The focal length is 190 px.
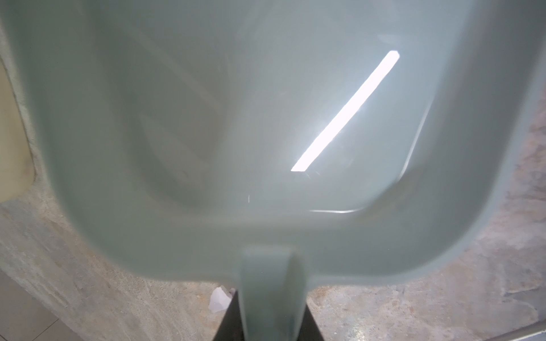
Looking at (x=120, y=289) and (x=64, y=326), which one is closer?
(x=120, y=289)

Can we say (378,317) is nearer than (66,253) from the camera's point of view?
Yes

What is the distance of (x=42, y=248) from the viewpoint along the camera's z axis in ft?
0.942

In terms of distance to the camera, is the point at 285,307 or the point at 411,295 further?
the point at 411,295

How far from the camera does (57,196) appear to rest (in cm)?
21.8

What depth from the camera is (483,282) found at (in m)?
0.139

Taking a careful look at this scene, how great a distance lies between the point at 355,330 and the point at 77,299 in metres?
0.417

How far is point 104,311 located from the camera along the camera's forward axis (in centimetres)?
29.9

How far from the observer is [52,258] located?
0.288 metres

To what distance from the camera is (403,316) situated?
0.540 feet

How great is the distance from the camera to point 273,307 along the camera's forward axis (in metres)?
0.079

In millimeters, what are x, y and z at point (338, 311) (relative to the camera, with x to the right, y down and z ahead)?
(70, 116, 181)

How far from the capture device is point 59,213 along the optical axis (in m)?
0.247

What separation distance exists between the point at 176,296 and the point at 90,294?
0.566 ft

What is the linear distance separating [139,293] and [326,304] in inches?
9.53

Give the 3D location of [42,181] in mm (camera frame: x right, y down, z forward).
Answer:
(-273, -1, 234)

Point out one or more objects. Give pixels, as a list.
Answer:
- pale blue dustpan (266, 118)
